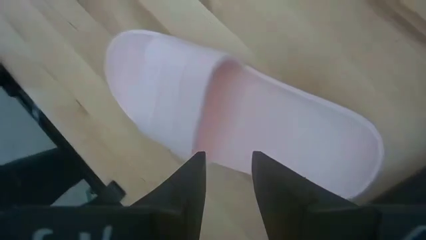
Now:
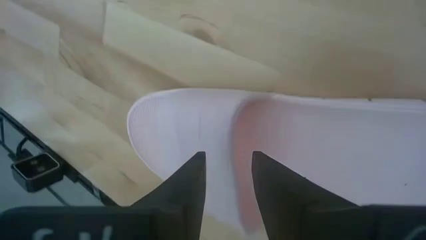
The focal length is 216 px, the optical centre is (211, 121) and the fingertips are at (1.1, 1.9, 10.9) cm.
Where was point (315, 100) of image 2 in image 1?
[273, 81]
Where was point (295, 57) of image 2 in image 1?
[268, 45]
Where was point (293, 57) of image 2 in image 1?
[267, 44]
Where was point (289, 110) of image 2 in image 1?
[252, 82]
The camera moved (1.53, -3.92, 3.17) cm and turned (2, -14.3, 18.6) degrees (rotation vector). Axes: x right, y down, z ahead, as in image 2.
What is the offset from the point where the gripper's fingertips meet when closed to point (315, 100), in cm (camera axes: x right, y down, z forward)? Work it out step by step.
Match in image 1: (273, 81)
Lens distortion: small
With the camera's turn undone = (273, 81) rotated by (-2, 14.3, -18.6) degrees = (318, 56)
Disparity in y = 56 - 100 = -44 px
Pixels from centre = 56 - 121 = -65 px
Depth = (focal length * move down - pixels from centre * move ahead) / disparity = (216 * (-3.92) - (-65) * 3.17) / (-44) = (-846.72 - (-206.05)) / (-44) = -640.67 / (-44) = 14.6 cm
Right of the camera = (x - centre x) * depth / focal length = (315 - 211) * 14.6 / 216 = 7.0 cm
Down from the camera = (y - centre y) * depth / focal length = (100 - 121) * 14.6 / 216 = -1.4 cm
From the fingertips = (right, down, depth) - fingertips = (7.0, -1.4, 14.6) - (1.1, 1.9, 10.9) = (5.9, -3.3, 3.7) cm
Is that point where the fingertips would close? no
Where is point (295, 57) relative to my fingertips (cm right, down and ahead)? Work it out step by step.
Match in image 1: (268, 45)
Lens distortion: small
With the camera's turn undone = (268, 45) rotated by (-2, 14.3, -18.6) degrees = (299, 23)
Disparity in y = 23 - 57 = -34 px
Pixels from centre = 23 - 121 = -98 px
Depth = (focal length * move down - pixels from centre * move ahead) / disparity = (216 * (-3.92) - (-98) * 3.17) / (-34) = (-846.72 - (-310.66)) / (-34) = -536.06 / (-34) = 15.8 cm
Right of the camera = (x - centre x) * depth / focal length = (295 - 211) * 15.8 / 216 = 6.1 cm
Down from the camera = (y - centre y) * depth / focal length = (57 - 121) * 15.8 / 216 = -4.7 cm
From the fingertips = (right, down, depth) - fingertips = (6.1, -4.7, 15.8) - (1.1, 1.9, 10.9) = (5.0, -6.6, 4.9) cm
Is that point where the fingertips would close? no
